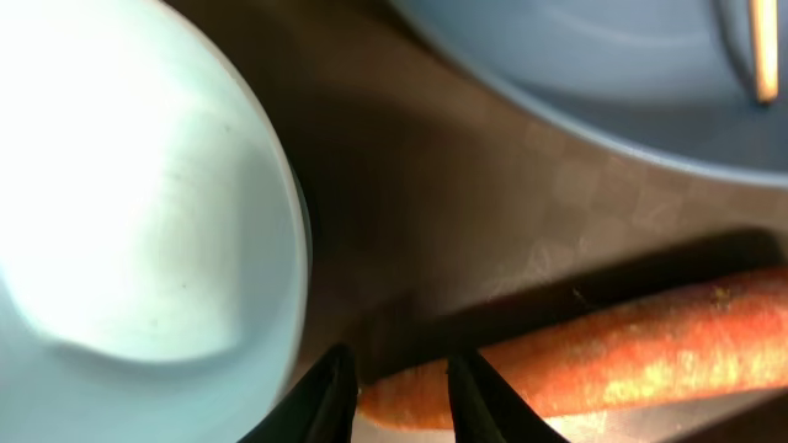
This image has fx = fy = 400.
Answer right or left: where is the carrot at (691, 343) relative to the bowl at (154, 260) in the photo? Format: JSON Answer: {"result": "right"}
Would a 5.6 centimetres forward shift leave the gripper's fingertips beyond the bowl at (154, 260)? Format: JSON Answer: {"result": true}
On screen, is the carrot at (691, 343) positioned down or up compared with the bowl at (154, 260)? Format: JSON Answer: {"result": "down"}
